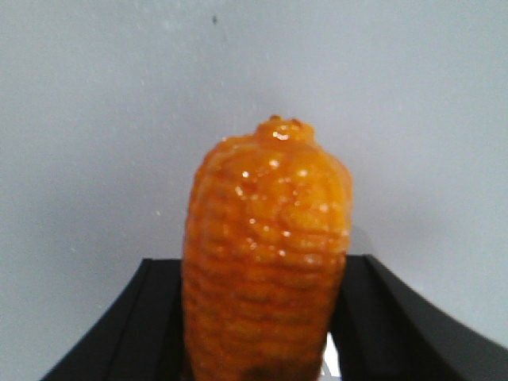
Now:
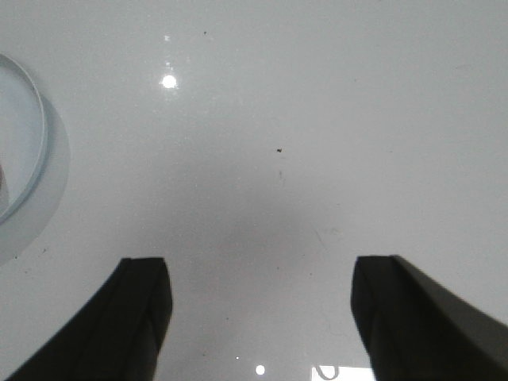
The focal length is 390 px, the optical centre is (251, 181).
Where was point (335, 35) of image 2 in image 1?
out of view
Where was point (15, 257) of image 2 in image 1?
out of view
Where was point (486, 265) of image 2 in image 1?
out of view
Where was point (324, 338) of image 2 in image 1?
out of view
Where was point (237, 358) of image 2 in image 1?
out of view
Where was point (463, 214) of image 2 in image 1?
out of view
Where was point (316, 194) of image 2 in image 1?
out of view
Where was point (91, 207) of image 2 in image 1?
out of view
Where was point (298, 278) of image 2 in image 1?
out of view
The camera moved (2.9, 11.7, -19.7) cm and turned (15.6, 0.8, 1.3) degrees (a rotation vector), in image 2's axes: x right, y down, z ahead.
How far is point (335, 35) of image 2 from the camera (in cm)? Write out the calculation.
Match in image 1: out of view, so can't triangulate
Depth: about 35.3 cm
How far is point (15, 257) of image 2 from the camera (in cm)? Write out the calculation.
Match in image 1: out of view, so can't triangulate
Depth: about 32.0 cm
